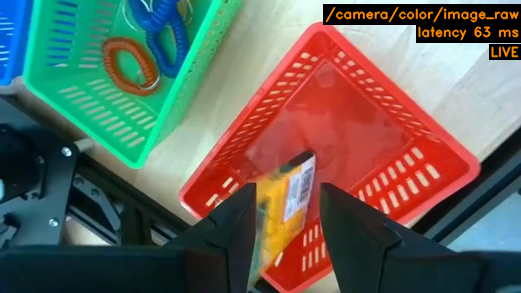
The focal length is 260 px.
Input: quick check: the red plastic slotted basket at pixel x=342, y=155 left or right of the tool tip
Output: right
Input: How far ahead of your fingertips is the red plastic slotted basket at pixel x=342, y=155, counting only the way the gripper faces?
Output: 9.5 cm
